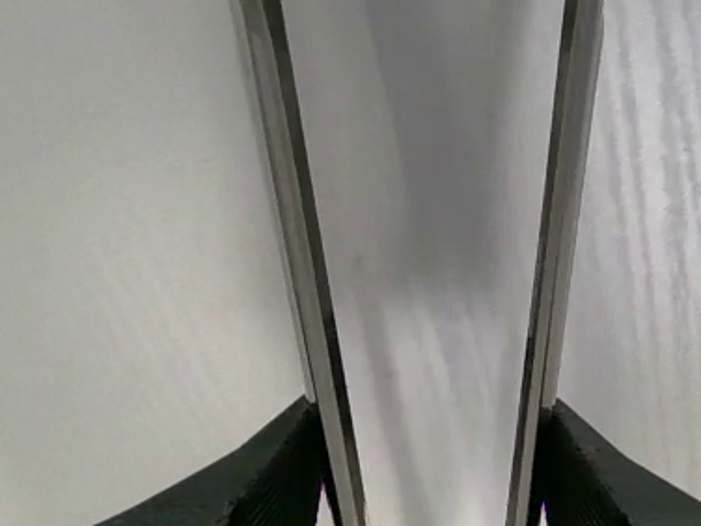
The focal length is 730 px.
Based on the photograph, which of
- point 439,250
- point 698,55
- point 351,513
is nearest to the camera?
point 698,55

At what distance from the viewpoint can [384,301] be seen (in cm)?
17.2

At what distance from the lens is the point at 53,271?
18.0cm

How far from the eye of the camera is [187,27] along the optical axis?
0.505ft

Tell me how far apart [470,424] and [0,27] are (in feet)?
0.444

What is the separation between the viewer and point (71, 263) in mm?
179

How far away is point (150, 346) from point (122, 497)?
2.00 inches

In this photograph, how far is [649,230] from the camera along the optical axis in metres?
0.156

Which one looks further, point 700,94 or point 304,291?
point 304,291

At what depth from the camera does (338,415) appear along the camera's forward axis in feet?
0.610

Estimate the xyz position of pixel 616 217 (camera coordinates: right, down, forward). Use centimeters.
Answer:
(5.8, -1.0, 15.6)

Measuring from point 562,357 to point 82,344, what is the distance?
11.7 centimetres

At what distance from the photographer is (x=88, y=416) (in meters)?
0.196

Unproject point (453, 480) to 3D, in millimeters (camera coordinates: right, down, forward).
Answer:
(27, 58, 189)

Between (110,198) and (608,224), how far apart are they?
11.1 cm

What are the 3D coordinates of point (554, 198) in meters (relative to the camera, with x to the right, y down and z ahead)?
(0.044, -0.014, 0.157)

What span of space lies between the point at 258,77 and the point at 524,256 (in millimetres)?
68

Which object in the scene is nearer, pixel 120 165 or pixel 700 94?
pixel 700 94

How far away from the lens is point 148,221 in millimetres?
172

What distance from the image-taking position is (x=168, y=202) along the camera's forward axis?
169 millimetres

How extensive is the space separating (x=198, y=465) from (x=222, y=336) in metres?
0.041

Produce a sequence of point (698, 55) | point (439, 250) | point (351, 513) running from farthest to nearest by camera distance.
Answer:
1. point (351, 513)
2. point (439, 250)
3. point (698, 55)
